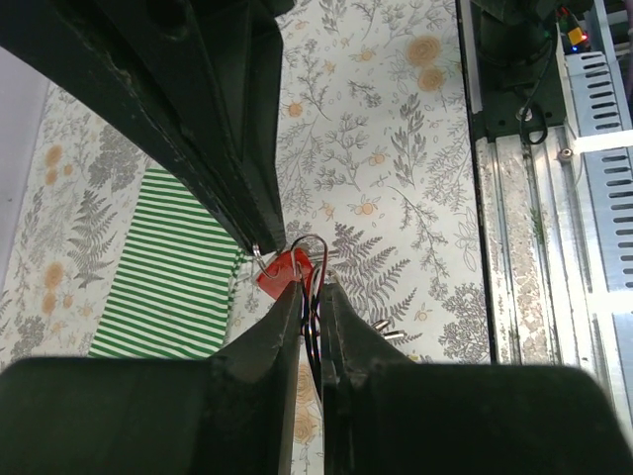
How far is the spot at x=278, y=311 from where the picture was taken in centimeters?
10.8 cm from the camera.

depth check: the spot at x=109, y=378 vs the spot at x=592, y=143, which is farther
The spot at x=592, y=143, by depth.

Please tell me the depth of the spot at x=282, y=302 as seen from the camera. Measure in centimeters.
It's roughly 11.5 cm from the lens.

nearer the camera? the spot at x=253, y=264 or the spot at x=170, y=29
Should be the spot at x=170, y=29.

